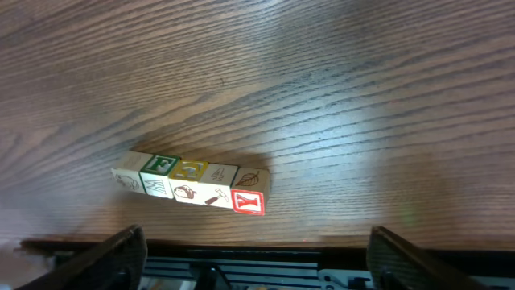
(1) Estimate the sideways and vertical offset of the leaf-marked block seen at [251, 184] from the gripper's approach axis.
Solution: 0.4 centimetres left / 5.8 centimetres down
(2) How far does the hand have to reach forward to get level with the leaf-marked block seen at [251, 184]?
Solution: 12.5 centimetres
